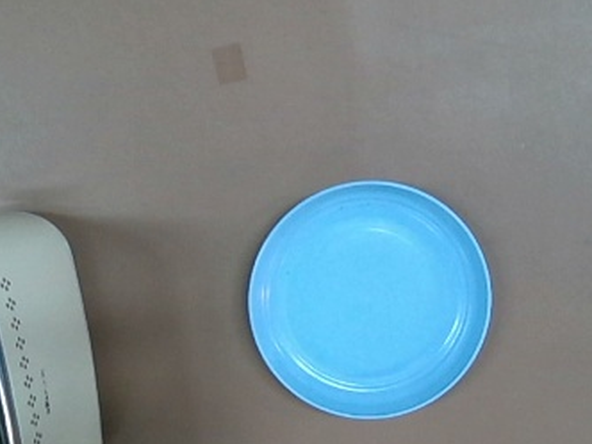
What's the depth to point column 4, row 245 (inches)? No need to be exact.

18 inches or so.

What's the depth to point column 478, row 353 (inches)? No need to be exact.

23 inches or so.

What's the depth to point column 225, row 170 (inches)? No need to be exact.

23 inches or so.

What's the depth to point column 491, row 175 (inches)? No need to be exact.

23 inches or so.

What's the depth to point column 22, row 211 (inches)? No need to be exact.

23 inches or so.

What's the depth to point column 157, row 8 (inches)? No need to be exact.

23 inches or so.

